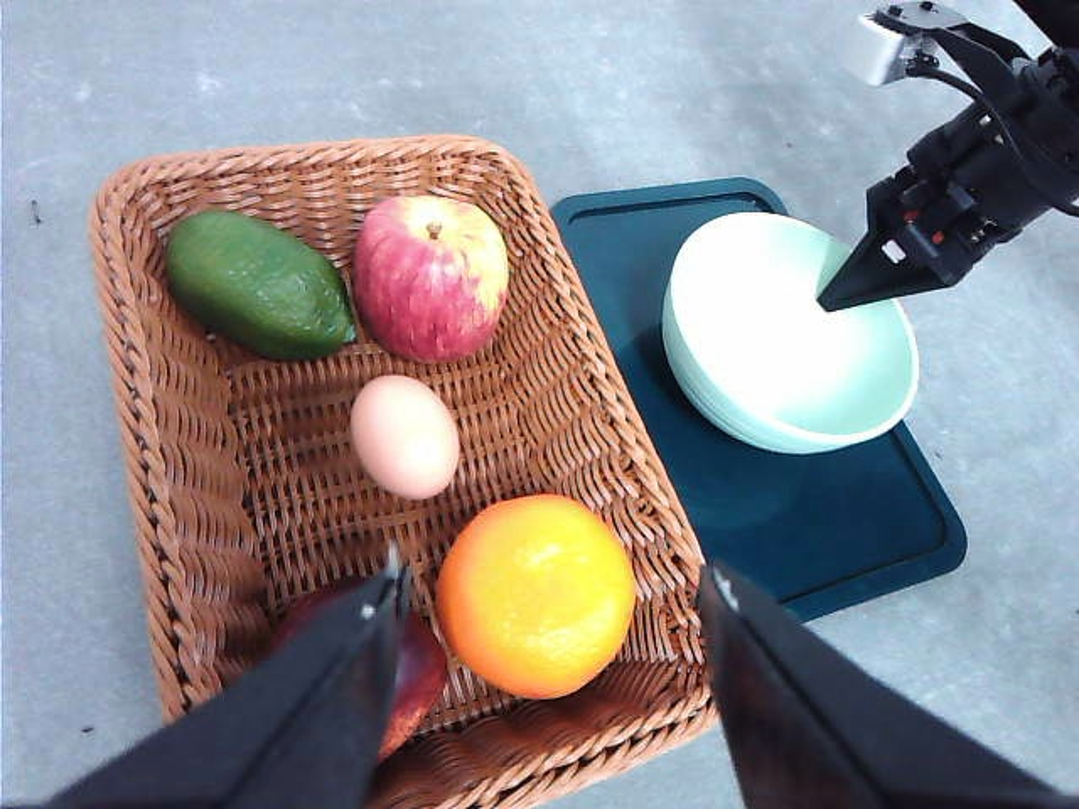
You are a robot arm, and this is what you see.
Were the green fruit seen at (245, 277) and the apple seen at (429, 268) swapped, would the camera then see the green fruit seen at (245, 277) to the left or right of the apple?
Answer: right
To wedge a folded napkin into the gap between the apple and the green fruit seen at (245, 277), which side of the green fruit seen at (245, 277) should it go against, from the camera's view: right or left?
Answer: right
